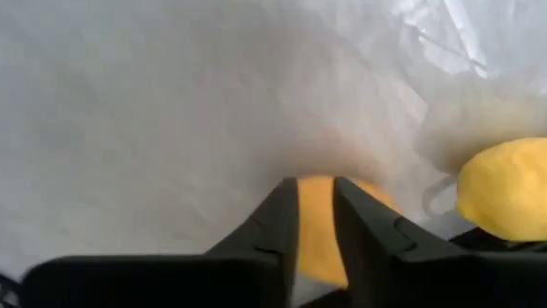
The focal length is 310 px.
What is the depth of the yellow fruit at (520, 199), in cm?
15.3
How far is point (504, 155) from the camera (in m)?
0.15
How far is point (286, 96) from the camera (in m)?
0.16
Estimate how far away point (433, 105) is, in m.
0.17
